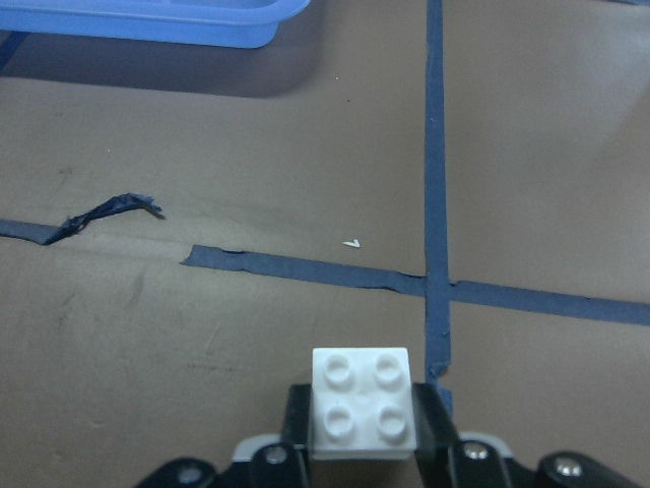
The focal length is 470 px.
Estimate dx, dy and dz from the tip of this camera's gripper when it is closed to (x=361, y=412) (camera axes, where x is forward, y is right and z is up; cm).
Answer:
(-1.6, -0.1, 0.6)

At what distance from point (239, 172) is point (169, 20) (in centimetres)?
8.5

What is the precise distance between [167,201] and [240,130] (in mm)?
54

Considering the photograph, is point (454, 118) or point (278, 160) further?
point (454, 118)

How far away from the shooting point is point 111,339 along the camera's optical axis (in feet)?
0.580

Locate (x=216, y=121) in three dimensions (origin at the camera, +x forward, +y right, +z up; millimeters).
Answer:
(240, -56, 62)

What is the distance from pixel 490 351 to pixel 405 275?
44 mm

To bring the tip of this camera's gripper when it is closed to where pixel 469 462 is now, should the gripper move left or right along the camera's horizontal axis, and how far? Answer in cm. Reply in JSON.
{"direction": "right", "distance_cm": 2.1}

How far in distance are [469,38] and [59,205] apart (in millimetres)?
247

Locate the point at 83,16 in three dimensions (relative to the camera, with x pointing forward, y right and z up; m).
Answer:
(0.235, -0.122, 0.113)

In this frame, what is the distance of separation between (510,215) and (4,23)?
0.271 m

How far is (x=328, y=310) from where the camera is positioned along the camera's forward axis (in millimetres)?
188

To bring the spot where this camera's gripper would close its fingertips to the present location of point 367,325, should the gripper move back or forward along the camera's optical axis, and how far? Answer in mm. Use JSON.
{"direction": "forward", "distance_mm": 25}

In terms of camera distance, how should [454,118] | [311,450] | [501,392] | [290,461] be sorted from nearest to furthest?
[290,461], [311,450], [501,392], [454,118]

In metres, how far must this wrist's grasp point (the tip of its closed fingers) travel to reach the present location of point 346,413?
0.021

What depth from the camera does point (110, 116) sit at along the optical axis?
238 millimetres

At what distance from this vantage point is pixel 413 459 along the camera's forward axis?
0.156 metres

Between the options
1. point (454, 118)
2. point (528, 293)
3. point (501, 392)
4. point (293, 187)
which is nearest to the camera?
point (501, 392)

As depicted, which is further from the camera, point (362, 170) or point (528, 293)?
point (362, 170)

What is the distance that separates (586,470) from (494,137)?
0.588ft

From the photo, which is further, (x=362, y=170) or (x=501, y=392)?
(x=362, y=170)

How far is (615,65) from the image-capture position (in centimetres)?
28.4

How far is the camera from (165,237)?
20.2 centimetres

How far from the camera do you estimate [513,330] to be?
7.37 inches

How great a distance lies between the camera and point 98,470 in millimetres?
153

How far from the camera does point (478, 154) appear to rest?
0.238 metres

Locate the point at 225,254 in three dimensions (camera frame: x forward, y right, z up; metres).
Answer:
(0.199, -0.043, -0.004)
